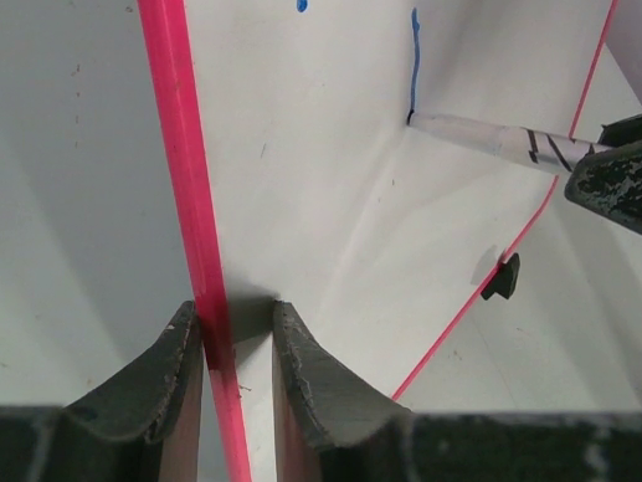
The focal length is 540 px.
The surface at x=606, y=393 is at a depth of 44.0 cm.
In this photo, of the whiteboard at x=313, y=199 and the surface at x=144, y=1, the more distant one is the whiteboard at x=313, y=199.
The image puts the surface at x=283, y=214 at a depth of 13.8 cm.
The distance of the surface at x=520, y=246 from the whiteboard at x=313, y=199 is about 33.9 cm.
Relative to the camera, the surface at x=520, y=246 sits at a depth of 44.6 cm.
Between the surface at x=606, y=393 and the surface at x=292, y=108, the distance is 41.4 cm.
The surface at x=292, y=108 lies at roughly 12.4 cm from the camera.
From the lens, the surface at x=118, y=266 is about 25.4 cm away.
